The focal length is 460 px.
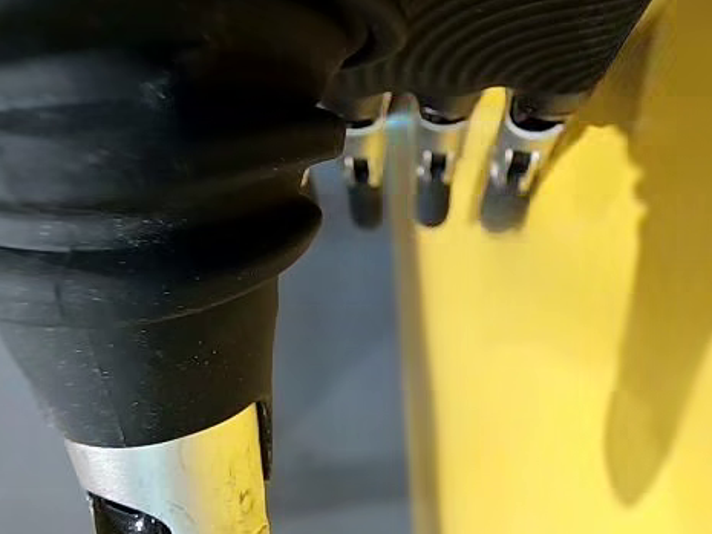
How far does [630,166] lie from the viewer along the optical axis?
0.129 metres

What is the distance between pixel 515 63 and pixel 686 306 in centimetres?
7.3

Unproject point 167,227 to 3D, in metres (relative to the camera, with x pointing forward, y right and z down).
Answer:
(0.059, -0.023, -0.005)

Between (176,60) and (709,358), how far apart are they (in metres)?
0.121

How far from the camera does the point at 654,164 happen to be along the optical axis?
120 millimetres

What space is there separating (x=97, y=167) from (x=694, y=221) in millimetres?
121

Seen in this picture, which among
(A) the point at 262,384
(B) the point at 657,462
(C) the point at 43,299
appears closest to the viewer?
(C) the point at 43,299

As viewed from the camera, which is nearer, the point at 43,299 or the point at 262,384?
the point at 43,299

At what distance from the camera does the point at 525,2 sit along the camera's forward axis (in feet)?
0.241

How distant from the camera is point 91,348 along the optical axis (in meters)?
0.064

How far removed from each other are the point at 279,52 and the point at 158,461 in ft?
0.212

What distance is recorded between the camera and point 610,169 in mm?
138

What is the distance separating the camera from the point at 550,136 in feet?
0.402

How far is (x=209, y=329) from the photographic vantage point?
67mm

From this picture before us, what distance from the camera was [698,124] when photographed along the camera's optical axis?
4.12 inches

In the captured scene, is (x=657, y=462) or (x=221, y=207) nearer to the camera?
(x=221, y=207)

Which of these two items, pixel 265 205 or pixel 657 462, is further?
pixel 657 462

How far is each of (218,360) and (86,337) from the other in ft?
0.058

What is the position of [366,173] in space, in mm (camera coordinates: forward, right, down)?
(150, 4, -30)

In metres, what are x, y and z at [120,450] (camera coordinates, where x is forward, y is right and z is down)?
(0.074, -0.038, 0.029)

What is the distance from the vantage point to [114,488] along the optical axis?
0.255ft

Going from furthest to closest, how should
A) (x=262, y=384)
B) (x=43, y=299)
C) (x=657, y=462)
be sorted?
(x=657, y=462) → (x=262, y=384) → (x=43, y=299)
